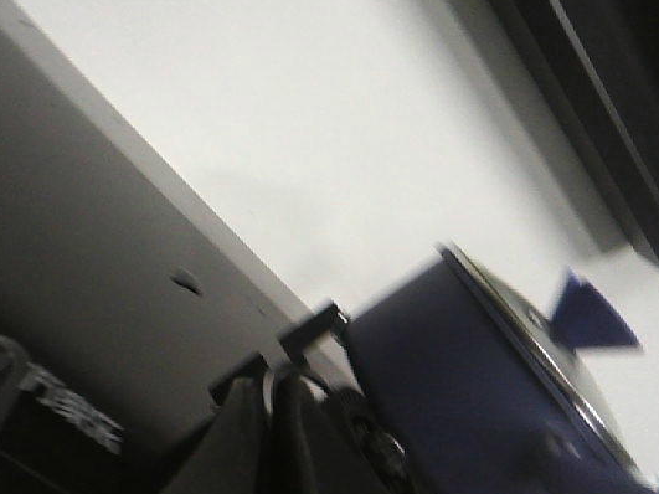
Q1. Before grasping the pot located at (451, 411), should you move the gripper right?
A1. yep

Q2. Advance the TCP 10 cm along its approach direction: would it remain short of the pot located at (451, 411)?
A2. yep

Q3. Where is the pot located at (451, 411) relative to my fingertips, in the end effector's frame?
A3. 9.3 cm to the right, then 11.3 cm down, then 16.3 cm forward

